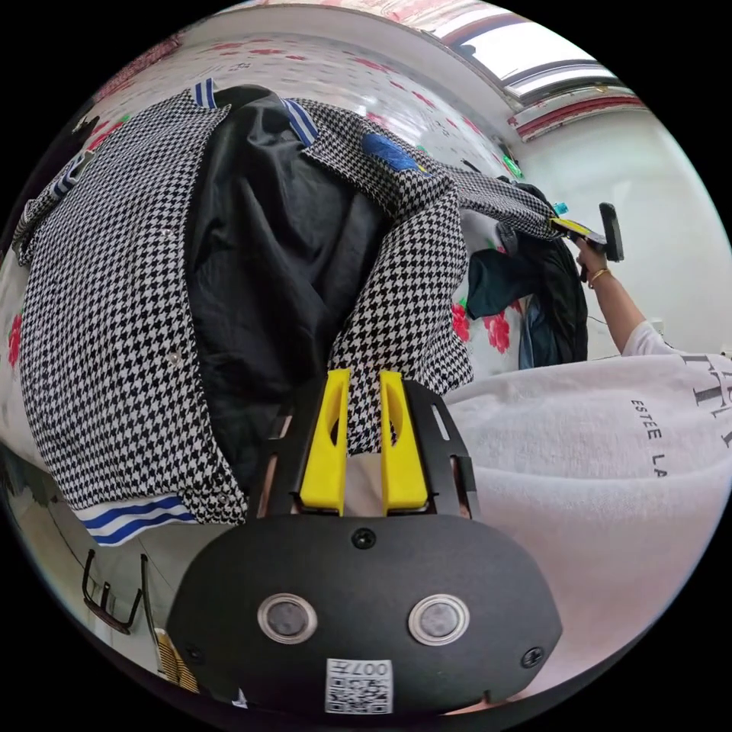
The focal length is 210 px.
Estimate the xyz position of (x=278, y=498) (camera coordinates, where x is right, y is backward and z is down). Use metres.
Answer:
(-0.029, -0.059, 0.040)

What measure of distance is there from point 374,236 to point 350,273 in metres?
0.069

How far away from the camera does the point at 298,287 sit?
207 millimetres

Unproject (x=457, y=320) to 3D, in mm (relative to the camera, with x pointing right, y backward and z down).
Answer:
(163, -372, -98)

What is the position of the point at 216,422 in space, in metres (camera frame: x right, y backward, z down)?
(-0.149, -0.175, 0.047)

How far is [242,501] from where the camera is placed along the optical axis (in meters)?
0.162

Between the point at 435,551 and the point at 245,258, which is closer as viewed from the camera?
the point at 435,551

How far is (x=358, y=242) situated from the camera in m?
0.233

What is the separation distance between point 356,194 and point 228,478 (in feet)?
1.200

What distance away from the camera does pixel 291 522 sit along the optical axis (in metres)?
0.048

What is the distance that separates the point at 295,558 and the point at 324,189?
1.082 ft

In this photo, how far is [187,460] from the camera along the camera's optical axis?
0.150 m

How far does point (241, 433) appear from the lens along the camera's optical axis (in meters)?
0.188

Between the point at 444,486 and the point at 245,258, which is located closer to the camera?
the point at 444,486

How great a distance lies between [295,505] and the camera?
0.059m

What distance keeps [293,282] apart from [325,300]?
40 mm

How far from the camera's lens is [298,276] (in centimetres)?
21.0

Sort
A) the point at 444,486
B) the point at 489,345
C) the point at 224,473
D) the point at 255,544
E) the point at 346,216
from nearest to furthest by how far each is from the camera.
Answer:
the point at 255,544 < the point at 444,486 < the point at 224,473 < the point at 346,216 < the point at 489,345

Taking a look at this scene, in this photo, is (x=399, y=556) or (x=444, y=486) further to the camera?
(x=444, y=486)

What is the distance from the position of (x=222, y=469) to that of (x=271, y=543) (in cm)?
16.7

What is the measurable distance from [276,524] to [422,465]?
2.05 inches

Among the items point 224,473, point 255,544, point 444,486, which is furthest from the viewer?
point 224,473

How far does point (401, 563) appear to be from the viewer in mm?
41
